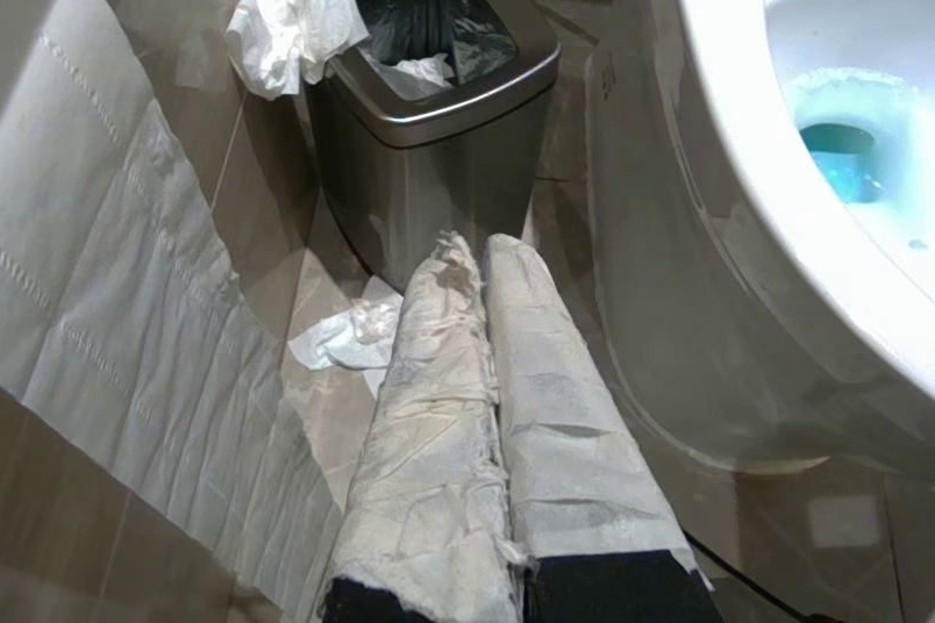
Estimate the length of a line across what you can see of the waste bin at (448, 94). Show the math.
Physical span ≈ 21.7 cm
Edge pixels: (311, 119), (556, 75)
Apparent span = √((556 - 311)² + (119 - 75)²) = 249 px
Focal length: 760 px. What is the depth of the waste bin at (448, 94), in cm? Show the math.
Distance from the camera = focal length · physical span / apparent span = 760 · 21.7 / 249 = 66.2 cm
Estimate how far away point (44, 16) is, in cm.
17.2
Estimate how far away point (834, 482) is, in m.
0.713
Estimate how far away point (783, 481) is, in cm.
71.6
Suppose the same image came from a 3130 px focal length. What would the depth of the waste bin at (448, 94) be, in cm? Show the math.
Distance from the camera = focal length · physical span / apparent span = 3130 · 21.7 / 249 = 272.8 cm
